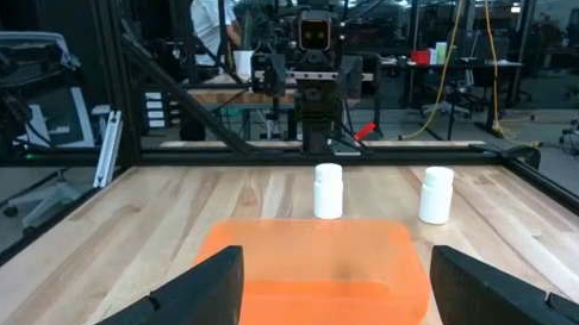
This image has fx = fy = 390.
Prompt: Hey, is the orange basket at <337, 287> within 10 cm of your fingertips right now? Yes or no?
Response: no

